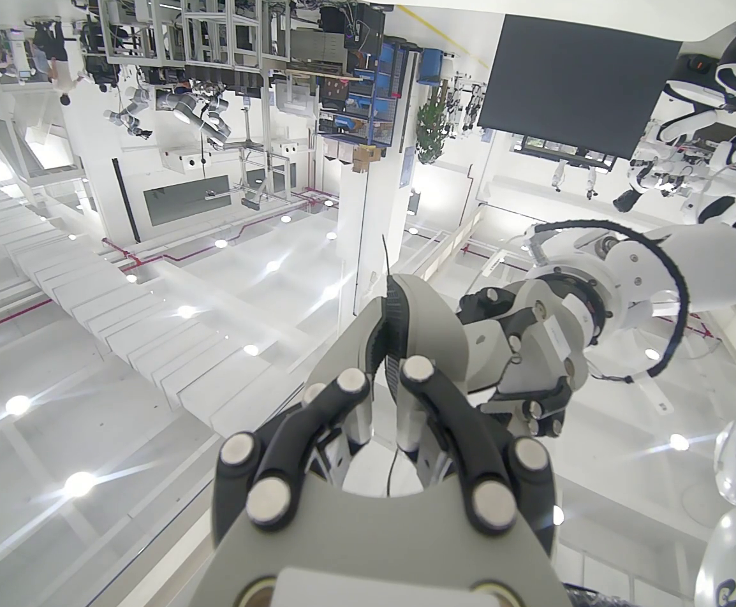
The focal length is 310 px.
<question>For this image, determine the depth of the spot at (x=636, y=282). Give it in m.</question>
<answer>0.22 meters</answer>
<question>Which is closer: the spot at (x=565, y=124), the spot at (x=703, y=410)?</question>
<answer>The spot at (x=565, y=124)</answer>
<question>What distance separates the spot at (x=207, y=28) from the camera? Give it in m.</question>
<answer>2.95 meters</answer>
<question>In this picture, how far from the camera is the spot at (x=604, y=284)? Give it in m.</question>
<answer>0.21 meters</answer>
<question>How far is the spot at (x=650, y=498) from where the picture was taken? Give it in m.</question>
<answer>3.08 meters</answer>
<question>Depth reading at the spot at (x=569, y=443)? Give it in m.</question>
<answer>3.49 meters</answer>
<question>what is distance between the spot at (x=565, y=124) and the spot at (x=569, y=443)
Give it in m.</question>
<answer>3.63 meters</answer>
